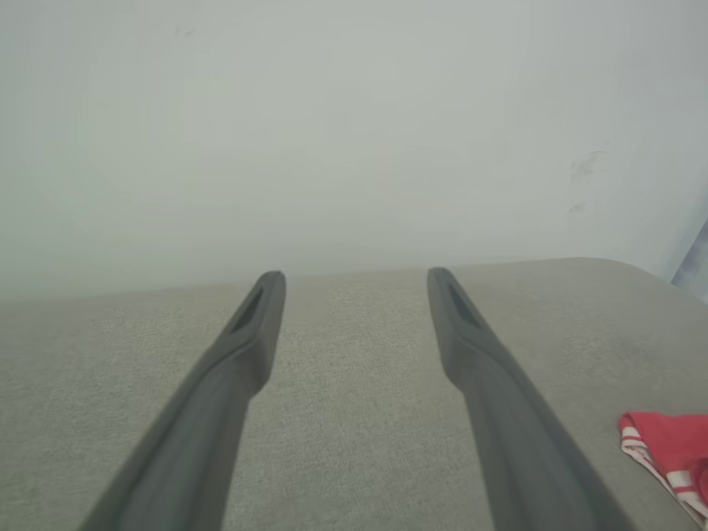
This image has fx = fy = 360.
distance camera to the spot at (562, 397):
29.4 cm
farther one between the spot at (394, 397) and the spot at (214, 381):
the spot at (394, 397)
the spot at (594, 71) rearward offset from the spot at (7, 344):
30.3 cm
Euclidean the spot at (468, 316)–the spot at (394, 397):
21.4 cm
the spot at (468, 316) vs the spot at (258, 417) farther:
the spot at (258, 417)
